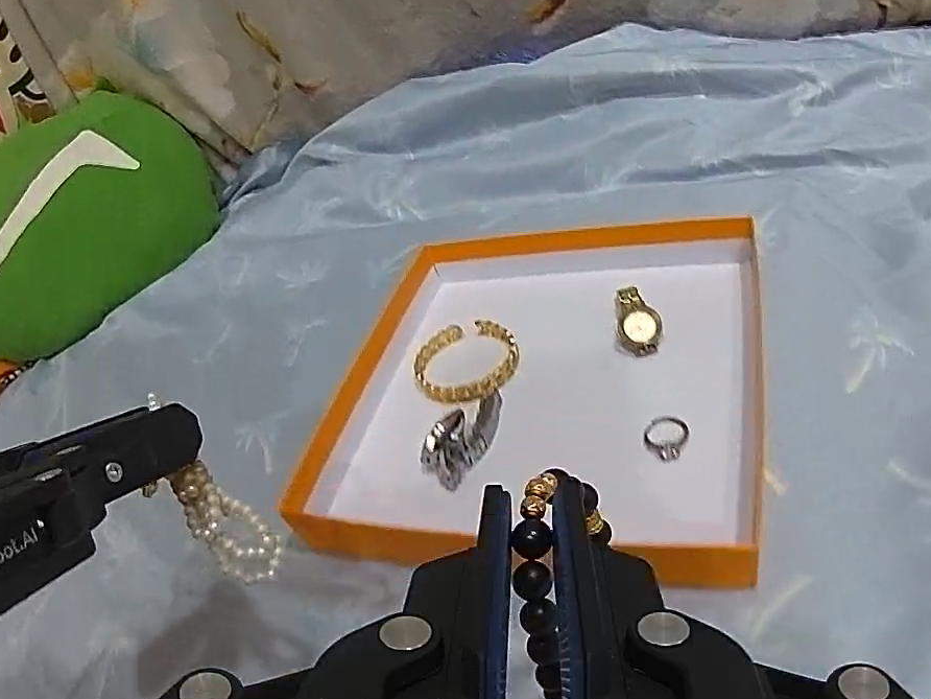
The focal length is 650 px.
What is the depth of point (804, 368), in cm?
29.3
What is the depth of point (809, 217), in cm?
37.4
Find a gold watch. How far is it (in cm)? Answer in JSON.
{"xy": [636, 322], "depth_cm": 32.9}
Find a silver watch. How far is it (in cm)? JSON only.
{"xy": [463, 442], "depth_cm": 30.6}
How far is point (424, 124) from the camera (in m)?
0.54
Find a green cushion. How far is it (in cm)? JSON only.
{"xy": [70, 241], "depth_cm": 53.4}
